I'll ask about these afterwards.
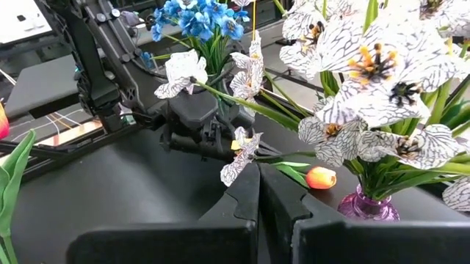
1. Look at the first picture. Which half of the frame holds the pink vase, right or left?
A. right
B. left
A.
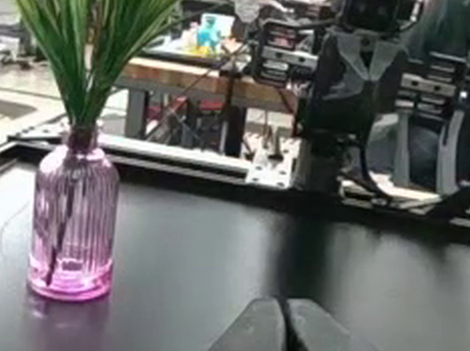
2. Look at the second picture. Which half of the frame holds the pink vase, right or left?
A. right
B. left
B.
